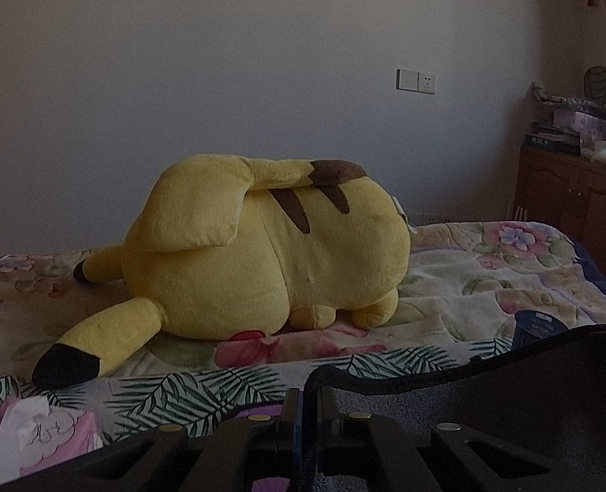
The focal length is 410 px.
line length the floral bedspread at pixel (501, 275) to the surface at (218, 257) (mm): 556
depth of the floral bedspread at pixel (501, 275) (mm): 733
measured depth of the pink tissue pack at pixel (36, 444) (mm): 208
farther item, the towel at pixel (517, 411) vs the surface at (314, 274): surface at (314, 274)
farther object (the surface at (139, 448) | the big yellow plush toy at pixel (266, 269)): big yellow plush toy at pixel (266, 269)
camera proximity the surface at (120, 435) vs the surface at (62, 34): surface at (120, 435)
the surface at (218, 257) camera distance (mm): 464
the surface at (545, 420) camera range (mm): 185
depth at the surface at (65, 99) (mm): 1244
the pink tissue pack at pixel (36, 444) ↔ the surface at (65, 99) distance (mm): 1420
